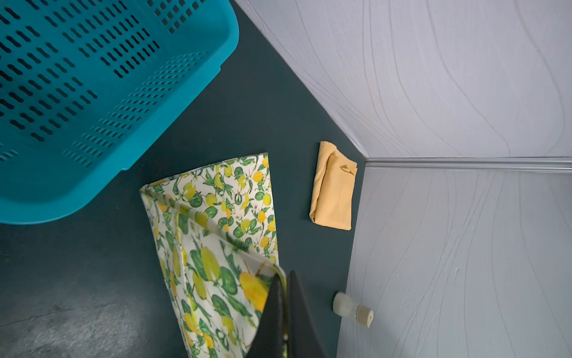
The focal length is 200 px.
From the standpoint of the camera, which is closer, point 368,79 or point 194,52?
point 194,52

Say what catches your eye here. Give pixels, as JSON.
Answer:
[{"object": "printed hem", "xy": [217, 217]}]

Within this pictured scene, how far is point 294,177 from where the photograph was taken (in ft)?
1.55

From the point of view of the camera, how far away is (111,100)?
0.754ft

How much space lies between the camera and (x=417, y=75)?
15.87 inches

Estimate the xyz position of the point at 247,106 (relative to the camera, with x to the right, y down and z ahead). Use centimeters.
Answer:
(-6.7, -11.6, 37.6)

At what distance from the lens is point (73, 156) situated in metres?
0.19

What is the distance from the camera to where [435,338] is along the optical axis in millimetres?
570

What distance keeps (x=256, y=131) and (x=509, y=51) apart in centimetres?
43.9

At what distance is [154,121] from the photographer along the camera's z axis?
17.6 cm

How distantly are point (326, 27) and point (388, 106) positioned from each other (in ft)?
0.84

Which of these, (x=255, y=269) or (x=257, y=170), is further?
(x=257, y=170)

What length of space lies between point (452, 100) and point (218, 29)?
0.49 m

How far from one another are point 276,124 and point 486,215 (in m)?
0.67

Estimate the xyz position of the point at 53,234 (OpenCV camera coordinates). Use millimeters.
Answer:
(-236, 58, 206)

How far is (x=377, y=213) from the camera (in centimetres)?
76.3

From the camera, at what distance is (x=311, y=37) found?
0.39 m

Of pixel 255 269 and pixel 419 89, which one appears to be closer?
pixel 255 269
